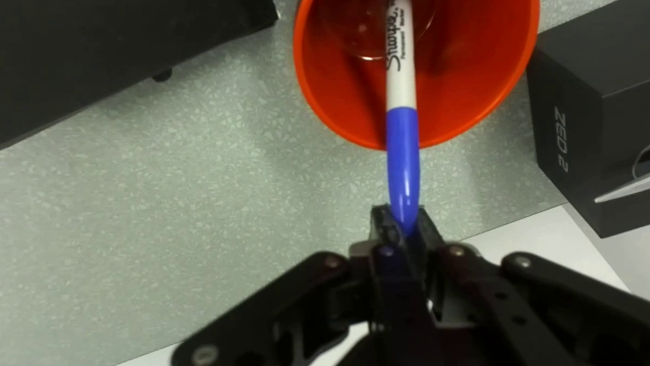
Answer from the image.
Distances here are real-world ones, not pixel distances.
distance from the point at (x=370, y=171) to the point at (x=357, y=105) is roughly 10.4 centimeters
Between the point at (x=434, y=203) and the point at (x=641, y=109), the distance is 14.9 centimeters.
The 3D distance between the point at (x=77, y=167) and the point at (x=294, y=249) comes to 16.7 centimeters.
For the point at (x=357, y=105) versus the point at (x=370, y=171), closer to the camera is the point at (x=357, y=105).
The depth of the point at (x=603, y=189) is 20.4 centimeters.
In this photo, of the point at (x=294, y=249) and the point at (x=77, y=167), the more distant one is the point at (x=294, y=249).
